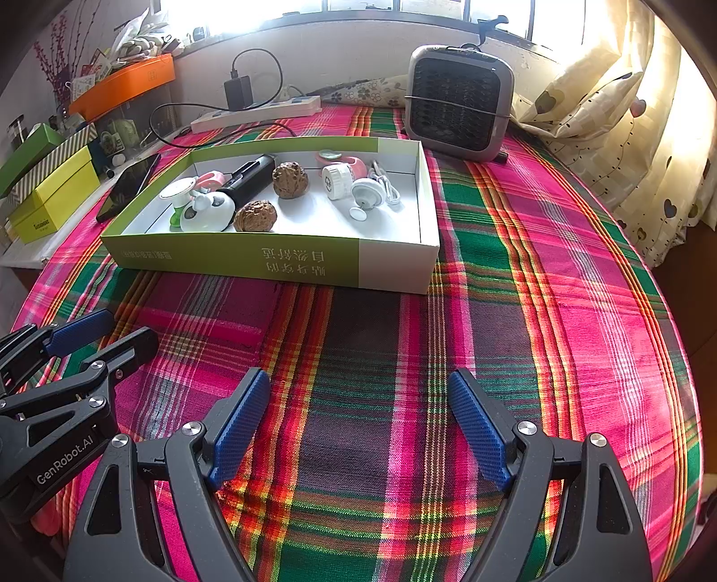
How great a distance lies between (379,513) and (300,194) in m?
0.221

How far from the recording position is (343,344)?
132 mm

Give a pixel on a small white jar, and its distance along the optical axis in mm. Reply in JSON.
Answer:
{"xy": [335, 180], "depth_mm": 185}

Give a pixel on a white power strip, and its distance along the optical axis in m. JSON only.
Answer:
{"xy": [255, 112], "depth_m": 0.379}

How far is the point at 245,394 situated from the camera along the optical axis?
9.0cm

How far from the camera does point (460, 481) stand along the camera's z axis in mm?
91

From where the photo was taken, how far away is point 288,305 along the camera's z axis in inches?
5.79

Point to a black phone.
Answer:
(127, 186)

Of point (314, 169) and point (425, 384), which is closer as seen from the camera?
point (425, 384)

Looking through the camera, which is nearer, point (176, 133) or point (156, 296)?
point (156, 296)

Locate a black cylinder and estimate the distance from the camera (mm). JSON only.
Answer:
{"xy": [251, 177], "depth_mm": 202}

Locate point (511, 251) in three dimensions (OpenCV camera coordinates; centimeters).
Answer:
(10.9, -3.5, 17.1)

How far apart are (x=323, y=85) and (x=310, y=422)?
59.6 cm

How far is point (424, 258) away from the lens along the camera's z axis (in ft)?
0.420

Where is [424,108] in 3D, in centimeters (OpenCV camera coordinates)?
(7.4, -21.1, 24.2)

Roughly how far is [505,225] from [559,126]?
1.148ft

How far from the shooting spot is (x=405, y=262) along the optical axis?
13.1 centimetres

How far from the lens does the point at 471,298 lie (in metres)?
0.149

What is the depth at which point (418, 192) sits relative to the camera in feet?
0.675

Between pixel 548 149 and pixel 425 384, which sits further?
pixel 548 149

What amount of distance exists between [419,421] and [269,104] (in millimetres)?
516

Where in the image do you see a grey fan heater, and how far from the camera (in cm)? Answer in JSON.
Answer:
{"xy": [459, 107], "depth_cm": 22.2}
